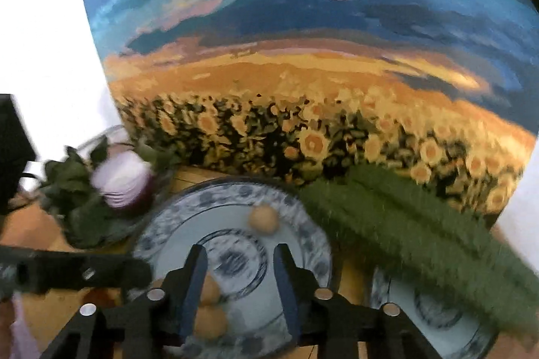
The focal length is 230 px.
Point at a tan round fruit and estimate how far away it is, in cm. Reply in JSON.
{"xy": [262, 217], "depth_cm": 18.4}
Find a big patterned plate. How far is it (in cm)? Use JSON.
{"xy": [210, 216], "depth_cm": 21.6}
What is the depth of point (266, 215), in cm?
18.4
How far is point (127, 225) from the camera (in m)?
0.222
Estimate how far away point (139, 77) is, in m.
0.228
